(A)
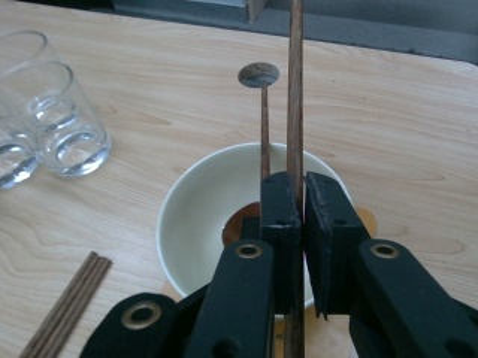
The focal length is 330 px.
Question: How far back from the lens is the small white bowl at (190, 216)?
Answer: Its depth is about 0.230 meters.

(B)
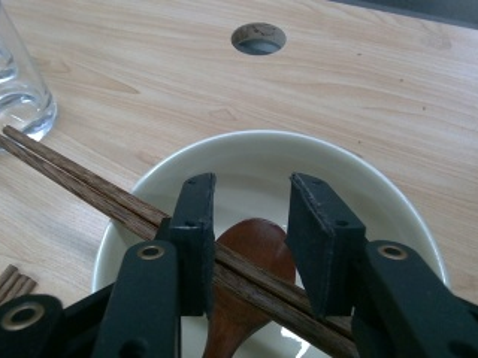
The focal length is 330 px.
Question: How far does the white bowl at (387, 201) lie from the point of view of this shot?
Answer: 0.130 meters, roughly.

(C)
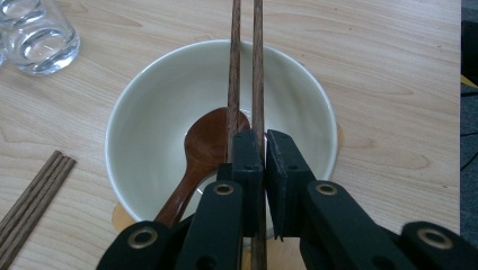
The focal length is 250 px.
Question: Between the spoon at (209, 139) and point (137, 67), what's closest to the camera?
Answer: That would be the spoon at (209, 139).

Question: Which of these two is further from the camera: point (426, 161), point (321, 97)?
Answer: Point (426, 161) is further away.

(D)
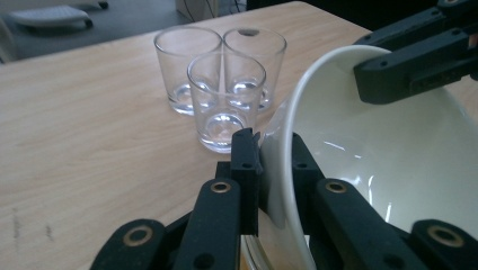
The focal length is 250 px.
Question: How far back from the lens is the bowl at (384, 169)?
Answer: Approximately 0.164 meters.

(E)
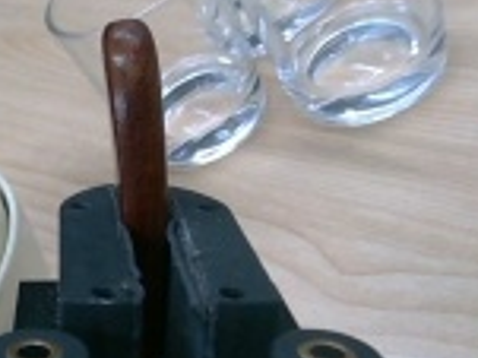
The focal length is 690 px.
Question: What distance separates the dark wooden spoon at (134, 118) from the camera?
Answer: It's about 0.088 meters away.

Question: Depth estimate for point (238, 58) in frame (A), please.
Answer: Roughly 0.411 meters.

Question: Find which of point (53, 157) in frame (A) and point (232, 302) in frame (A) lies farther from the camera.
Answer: It would be point (53, 157) in frame (A).

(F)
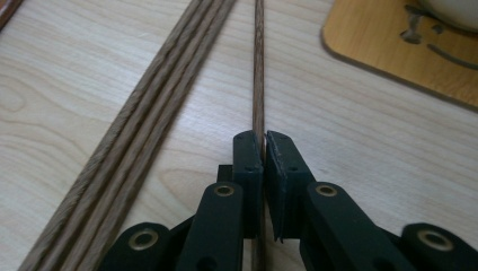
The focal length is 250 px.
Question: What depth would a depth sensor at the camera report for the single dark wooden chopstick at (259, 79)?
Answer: I'd say 0.125 meters.

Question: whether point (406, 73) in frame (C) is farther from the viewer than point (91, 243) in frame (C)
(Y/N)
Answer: Y

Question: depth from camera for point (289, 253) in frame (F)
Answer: Approximately 0.094 meters.

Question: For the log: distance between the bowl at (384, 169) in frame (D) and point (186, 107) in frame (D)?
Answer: roughly 0.220 meters

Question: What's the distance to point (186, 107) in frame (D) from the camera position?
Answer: It's roughly 0.301 meters from the lens.

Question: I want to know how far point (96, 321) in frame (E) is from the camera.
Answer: Estimated at 0.074 meters.

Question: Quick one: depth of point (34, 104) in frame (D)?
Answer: Estimated at 0.300 meters.

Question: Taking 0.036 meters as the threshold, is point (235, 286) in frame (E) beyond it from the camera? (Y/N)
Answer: Y

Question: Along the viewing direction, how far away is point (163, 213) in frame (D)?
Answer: Around 0.218 meters.

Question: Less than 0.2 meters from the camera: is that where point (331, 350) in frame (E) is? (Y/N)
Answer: Y

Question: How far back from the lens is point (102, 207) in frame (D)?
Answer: About 0.217 meters from the camera.

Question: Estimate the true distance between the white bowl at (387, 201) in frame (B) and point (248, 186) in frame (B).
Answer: It comes to 0.062 meters.

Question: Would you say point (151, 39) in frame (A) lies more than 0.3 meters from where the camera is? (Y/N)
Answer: Y

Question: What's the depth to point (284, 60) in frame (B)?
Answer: Maybe 0.277 meters.

